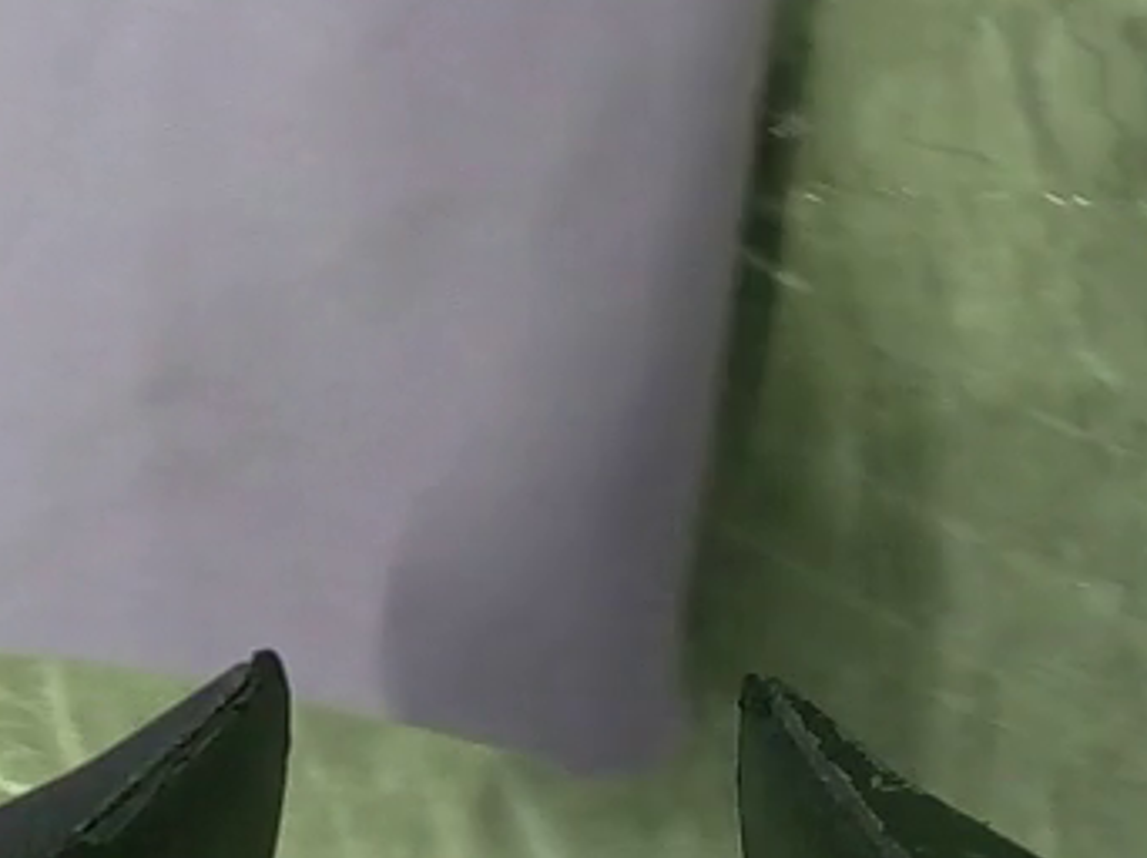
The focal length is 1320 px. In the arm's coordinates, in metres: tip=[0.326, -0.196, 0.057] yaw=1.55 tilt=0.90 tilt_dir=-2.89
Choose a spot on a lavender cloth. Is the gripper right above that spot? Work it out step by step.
Lavender cloth: at (145, 212)
Going straight down, the gripper lands at: (622, 662)
Gap right in the picture ≈ -0.080 m
Gap up in the picture ≈ 0.069 m
Picture right, in the arm's axes = (cos(yaw), sin(yaw)) = (cos(1.55), sin(1.55)) = (0.021, 1.000)
Picture up, in the arm's axes = (-sin(yaw), cos(yaw)) = (-1.000, 0.021)
Move = gap right × picture right + gap up × picture up = -0.080 × (0.021, 1.000) + 0.069 × (-1.000, 0.021) = (-0.071, -0.079) m
New position = tip + move = (0.326, -0.196) + (-0.071, -0.079) = (0.255, -0.275) m
Distance to move = √((-0.071)² + (-0.079)²) = 0.106 m
Lined up (within 0.02 m)? 0.106 ≥ 0.02, so no
